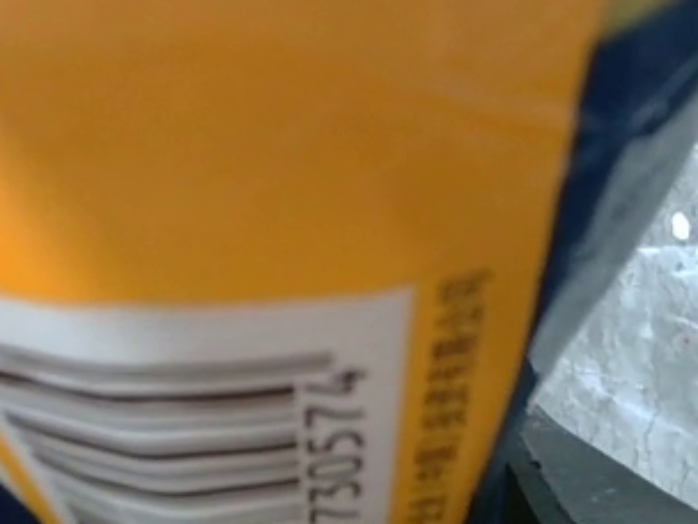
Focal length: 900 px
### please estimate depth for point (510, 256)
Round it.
5 centimetres.

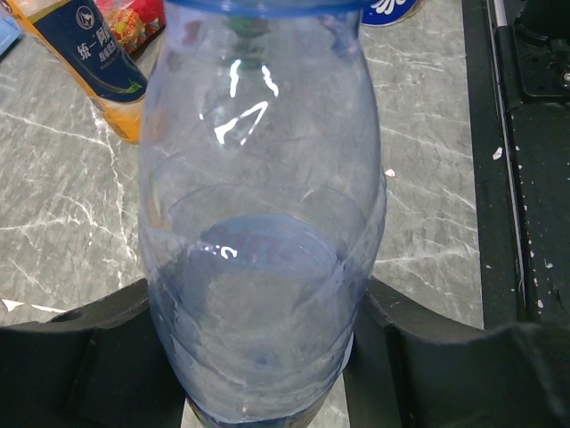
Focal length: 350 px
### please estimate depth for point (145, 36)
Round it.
49 centimetres.

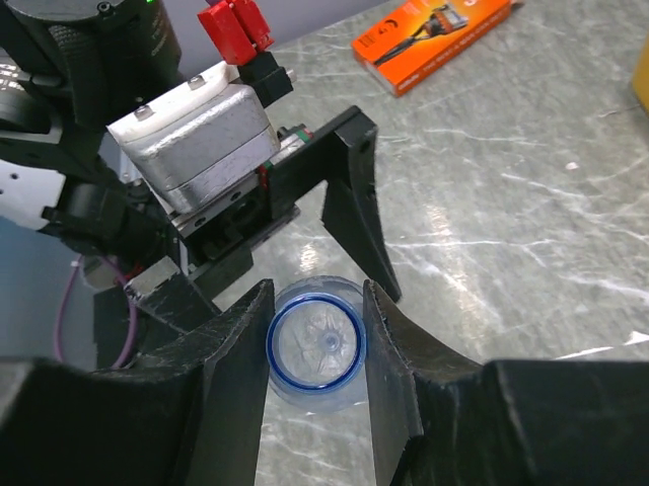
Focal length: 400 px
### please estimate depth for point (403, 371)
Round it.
7 centimetres.

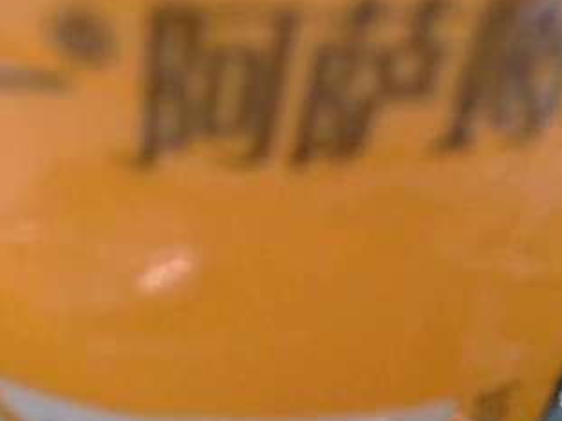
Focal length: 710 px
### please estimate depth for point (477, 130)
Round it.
5 centimetres.

